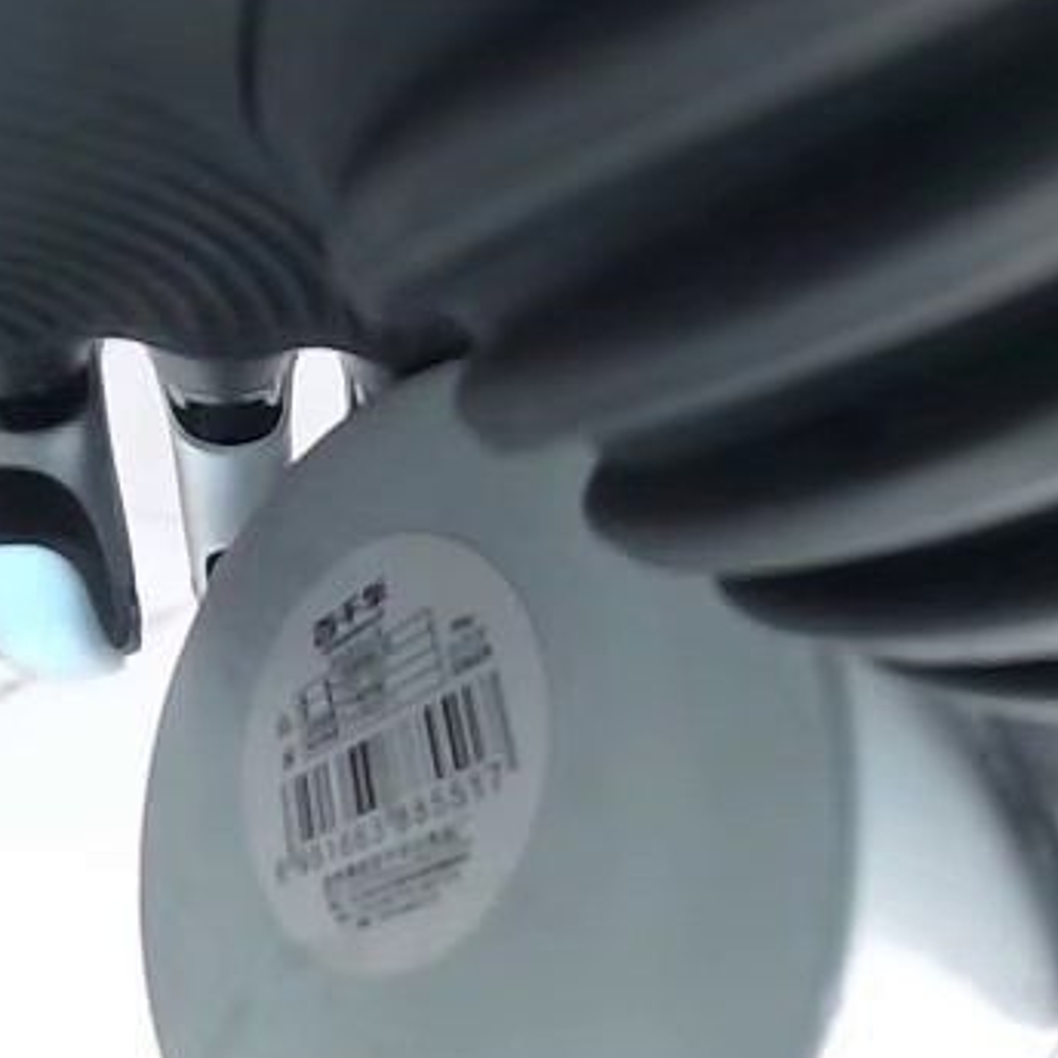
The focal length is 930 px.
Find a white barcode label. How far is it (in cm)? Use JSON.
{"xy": [398, 745], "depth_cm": 9.4}
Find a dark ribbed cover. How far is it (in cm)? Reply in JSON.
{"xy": [782, 238], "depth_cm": 4.8}
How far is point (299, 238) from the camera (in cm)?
7.3
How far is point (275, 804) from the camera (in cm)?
10.7
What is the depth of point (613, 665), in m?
0.077
